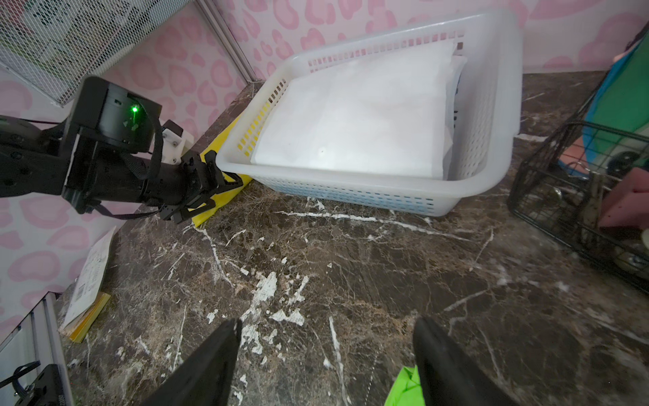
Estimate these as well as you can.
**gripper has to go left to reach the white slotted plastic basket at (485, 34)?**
No

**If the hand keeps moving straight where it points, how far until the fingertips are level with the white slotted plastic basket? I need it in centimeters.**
27.8cm

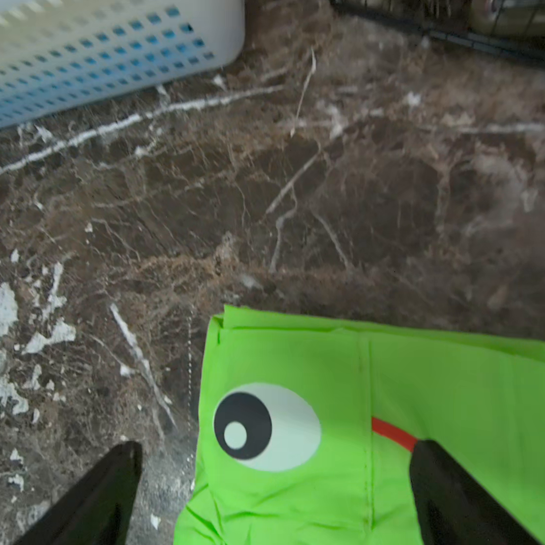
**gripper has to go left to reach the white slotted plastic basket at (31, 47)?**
Yes

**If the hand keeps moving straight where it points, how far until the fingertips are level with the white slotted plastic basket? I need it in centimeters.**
14.0cm

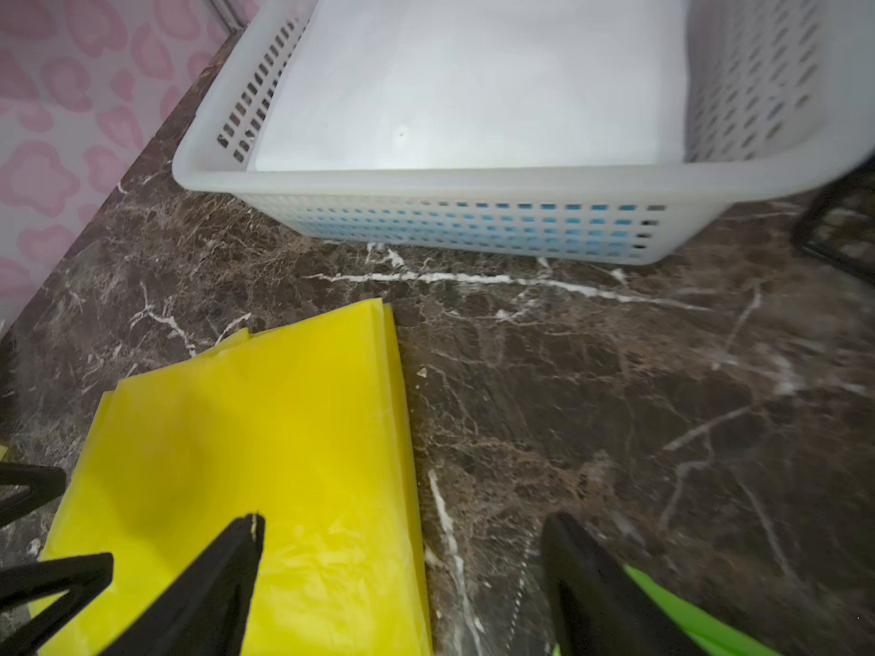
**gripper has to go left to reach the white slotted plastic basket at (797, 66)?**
No

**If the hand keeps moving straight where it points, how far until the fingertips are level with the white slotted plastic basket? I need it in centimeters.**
10.6cm

